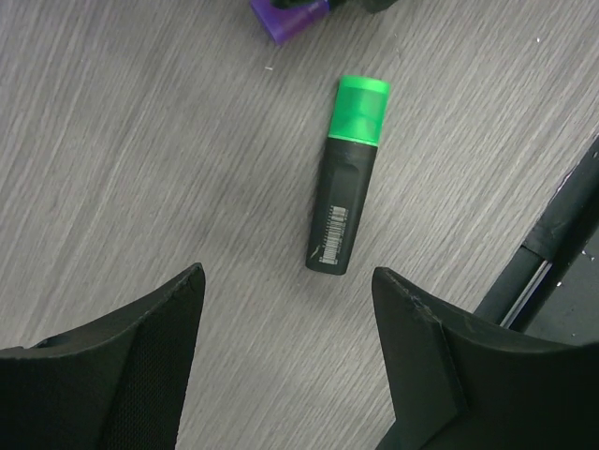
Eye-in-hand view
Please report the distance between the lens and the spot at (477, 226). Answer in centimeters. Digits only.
21.0
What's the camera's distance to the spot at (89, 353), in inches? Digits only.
2.5
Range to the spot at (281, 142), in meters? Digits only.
0.205
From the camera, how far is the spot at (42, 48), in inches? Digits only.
7.9
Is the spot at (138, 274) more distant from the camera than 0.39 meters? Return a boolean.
False
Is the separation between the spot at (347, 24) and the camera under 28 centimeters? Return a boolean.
True
